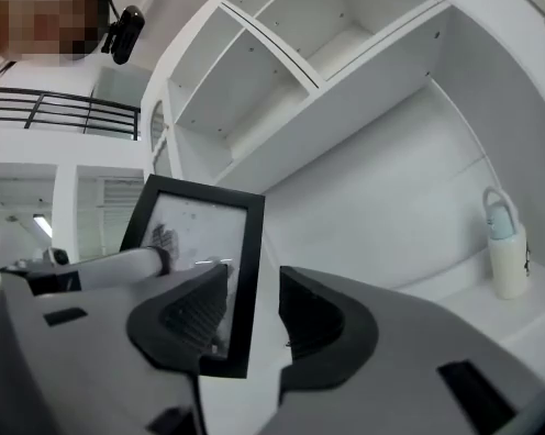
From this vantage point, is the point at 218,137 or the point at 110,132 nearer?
the point at 218,137

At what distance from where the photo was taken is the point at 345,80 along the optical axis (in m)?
0.19

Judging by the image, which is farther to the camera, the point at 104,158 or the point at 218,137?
the point at 104,158

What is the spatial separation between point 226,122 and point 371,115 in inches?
19.88

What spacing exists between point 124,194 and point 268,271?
262.1 cm

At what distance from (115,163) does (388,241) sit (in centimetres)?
234.4

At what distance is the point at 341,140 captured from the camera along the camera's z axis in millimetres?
407

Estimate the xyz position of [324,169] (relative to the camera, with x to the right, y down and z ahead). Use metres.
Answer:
(0.156, -0.137, 0.470)

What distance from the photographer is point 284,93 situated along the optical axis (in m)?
0.48

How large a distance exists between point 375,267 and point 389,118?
0.40m

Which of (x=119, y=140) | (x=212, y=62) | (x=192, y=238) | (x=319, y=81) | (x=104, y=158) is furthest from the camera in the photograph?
(x=119, y=140)

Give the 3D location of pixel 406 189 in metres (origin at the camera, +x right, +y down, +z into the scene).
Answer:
(0.339, -0.058, 0.364)

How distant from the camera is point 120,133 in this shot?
1.63 meters

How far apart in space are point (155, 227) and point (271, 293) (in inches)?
19.08

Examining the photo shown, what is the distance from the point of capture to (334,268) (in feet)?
1.63

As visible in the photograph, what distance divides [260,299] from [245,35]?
0.74 m

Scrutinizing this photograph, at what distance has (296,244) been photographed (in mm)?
560

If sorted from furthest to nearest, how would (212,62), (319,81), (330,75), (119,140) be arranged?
(119,140) > (212,62) > (330,75) > (319,81)

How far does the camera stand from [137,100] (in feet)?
8.12

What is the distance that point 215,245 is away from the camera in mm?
126

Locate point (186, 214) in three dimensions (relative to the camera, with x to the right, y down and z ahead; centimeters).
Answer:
(-7.0, -0.1, 12.5)

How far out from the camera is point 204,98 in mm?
415

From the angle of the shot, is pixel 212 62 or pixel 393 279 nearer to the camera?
pixel 393 279
